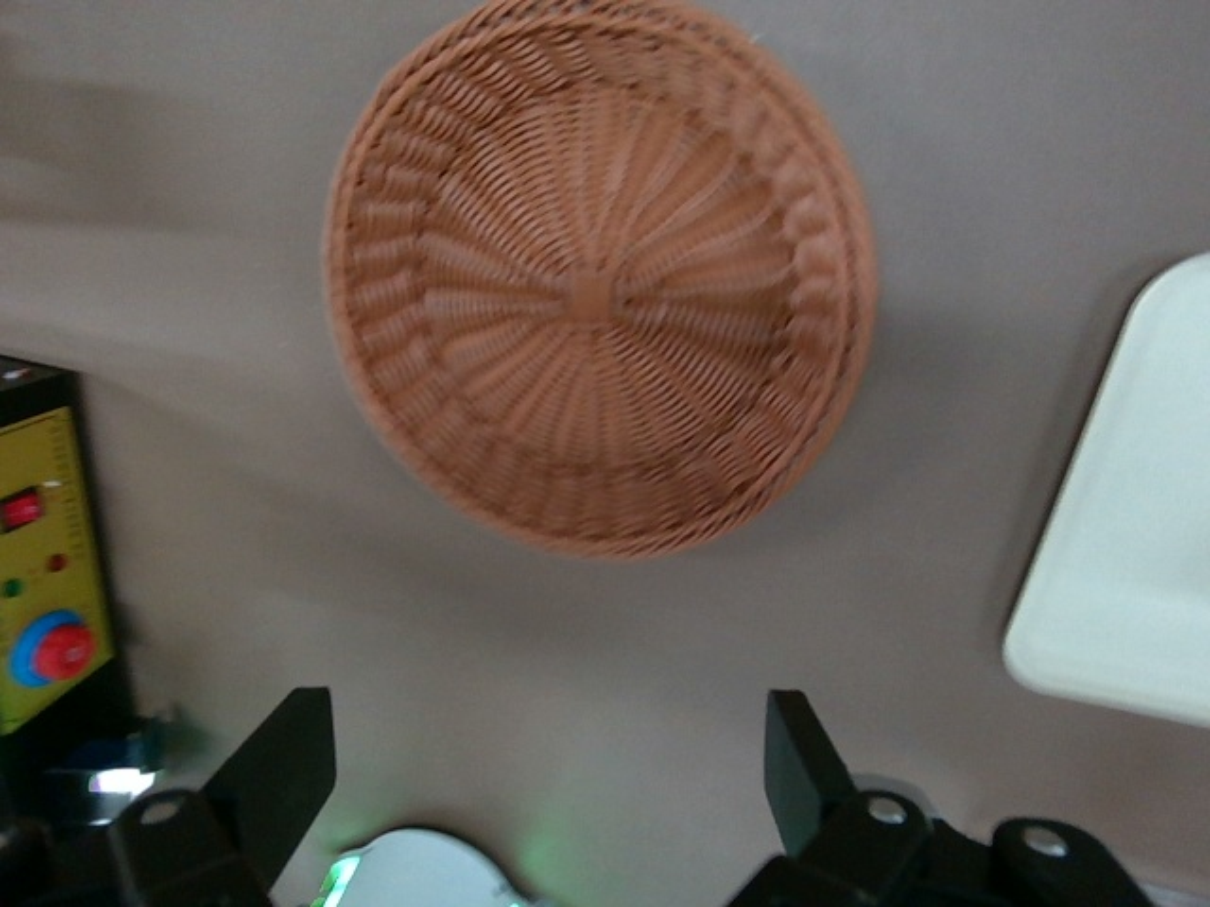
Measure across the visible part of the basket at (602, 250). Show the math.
Physical size ≈ 28.7 cm
Edge pixels: (328, 278), (874, 278)
Apparent size = 874 − 328 = 546 px
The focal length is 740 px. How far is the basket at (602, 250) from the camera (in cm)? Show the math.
Distance = focal length × physical size ÷ apparent size = 740 × 28.7 ÷ 546 = 38.9 cm
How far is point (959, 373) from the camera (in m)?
0.41
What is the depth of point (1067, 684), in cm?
46.0
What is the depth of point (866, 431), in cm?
42.9
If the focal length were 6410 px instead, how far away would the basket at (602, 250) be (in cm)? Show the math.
Distance = focal length × physical size ÷ apparent size = 6410 × 28.7 ÷ 546 = 336.9 cm
